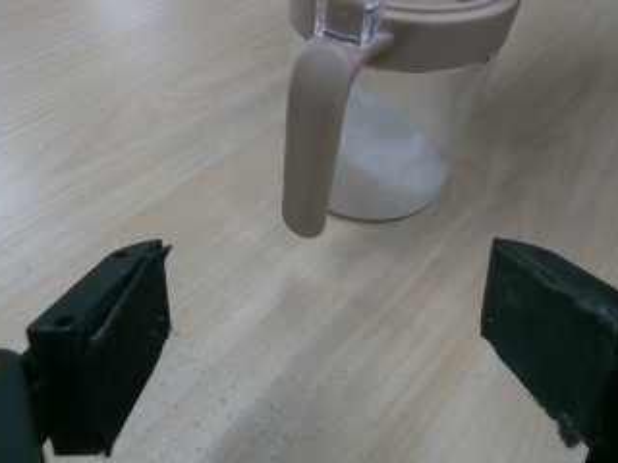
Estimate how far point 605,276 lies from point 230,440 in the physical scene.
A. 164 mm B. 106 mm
A
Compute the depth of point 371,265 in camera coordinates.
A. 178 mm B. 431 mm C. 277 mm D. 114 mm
A
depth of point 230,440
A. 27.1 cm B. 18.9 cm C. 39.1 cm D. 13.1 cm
D
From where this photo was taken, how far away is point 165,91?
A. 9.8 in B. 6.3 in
A
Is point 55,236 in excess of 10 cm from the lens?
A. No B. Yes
B
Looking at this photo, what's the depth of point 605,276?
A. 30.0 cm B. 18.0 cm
B
